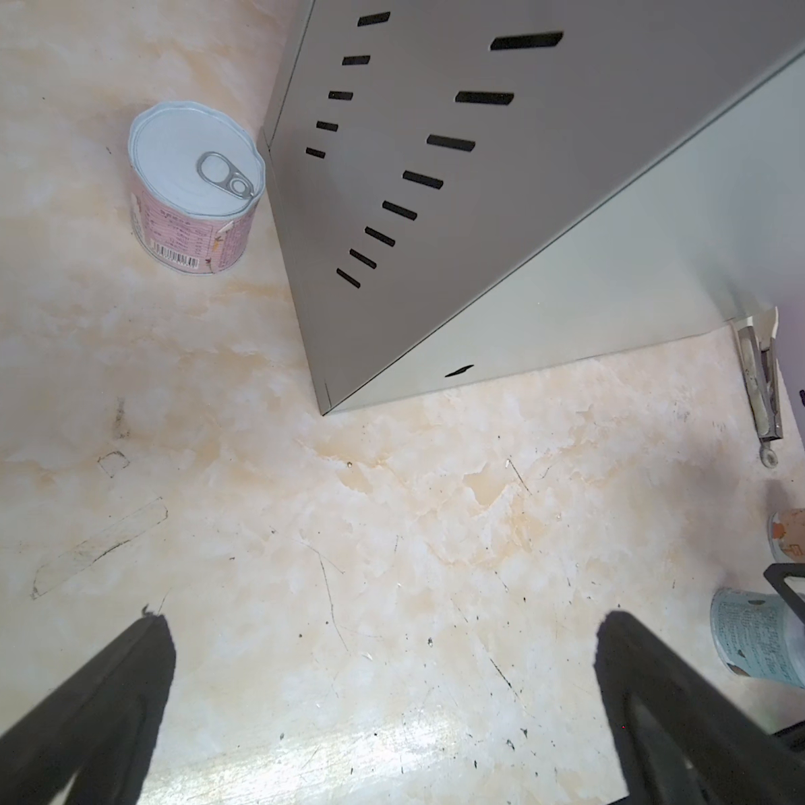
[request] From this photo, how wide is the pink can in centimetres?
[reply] 7.3 centimeters
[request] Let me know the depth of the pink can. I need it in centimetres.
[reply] 26.2 centimeters
